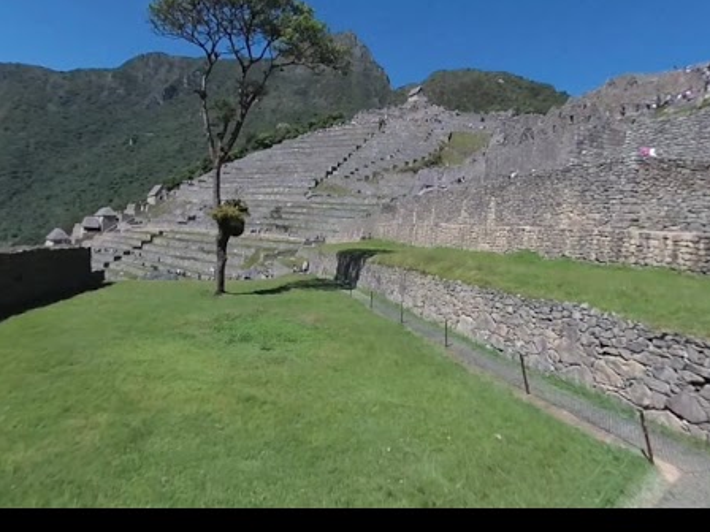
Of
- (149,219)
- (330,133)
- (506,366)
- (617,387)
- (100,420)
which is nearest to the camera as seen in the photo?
(100,420)

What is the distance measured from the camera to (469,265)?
13.2m

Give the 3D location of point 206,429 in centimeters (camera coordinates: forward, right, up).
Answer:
(613, -180, -197)

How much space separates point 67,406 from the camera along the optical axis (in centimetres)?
655

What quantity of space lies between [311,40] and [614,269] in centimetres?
1281

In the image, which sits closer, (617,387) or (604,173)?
(617,387)

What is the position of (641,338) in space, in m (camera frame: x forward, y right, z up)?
(6.89, 3.94, -0.98)

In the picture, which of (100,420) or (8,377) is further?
(8,377)

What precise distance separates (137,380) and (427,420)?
14.3 feet

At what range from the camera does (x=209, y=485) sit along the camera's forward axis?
496cm

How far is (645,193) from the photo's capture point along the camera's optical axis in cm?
1276

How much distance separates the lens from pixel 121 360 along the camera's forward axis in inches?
336

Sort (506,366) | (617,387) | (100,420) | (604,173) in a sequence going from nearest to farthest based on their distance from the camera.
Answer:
(100,420), (617,387), (506,366), (604,173)

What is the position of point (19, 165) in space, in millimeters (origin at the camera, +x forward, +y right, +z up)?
(72962, -50952, 15375)

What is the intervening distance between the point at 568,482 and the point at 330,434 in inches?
105

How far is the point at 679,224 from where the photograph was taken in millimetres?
12022

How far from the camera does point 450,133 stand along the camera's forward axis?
170 ft

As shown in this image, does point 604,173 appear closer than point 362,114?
Yes

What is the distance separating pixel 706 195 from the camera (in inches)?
478

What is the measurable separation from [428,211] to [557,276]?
1282 centimetres

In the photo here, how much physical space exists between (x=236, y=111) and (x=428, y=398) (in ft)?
48.6

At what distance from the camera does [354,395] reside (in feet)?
24.6

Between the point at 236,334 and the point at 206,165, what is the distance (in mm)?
53717
